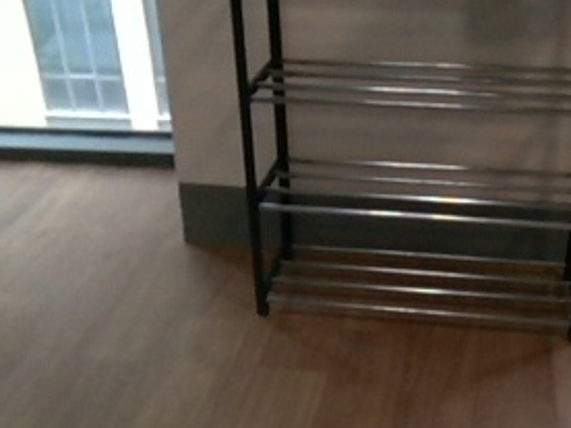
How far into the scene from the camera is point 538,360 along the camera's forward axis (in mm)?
1016

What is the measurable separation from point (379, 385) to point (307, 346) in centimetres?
12.2

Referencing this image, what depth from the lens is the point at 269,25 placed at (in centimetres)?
116.4

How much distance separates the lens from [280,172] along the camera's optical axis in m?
1.255

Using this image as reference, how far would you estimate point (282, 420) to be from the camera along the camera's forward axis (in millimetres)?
929

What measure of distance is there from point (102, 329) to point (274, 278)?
257 millimetres

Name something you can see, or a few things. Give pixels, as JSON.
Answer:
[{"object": "rack", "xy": [425, 85]}]

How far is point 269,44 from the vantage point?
1.175 m

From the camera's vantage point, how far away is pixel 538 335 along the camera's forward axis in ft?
3.496

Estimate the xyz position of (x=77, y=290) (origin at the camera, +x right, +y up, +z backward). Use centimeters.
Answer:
(-29.8, -11.3, -121.1)

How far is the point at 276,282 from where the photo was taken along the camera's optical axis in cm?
120.9

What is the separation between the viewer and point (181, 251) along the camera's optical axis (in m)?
1.315

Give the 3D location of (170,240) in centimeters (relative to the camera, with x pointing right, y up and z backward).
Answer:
(-18.2, -4.6, -134.6)
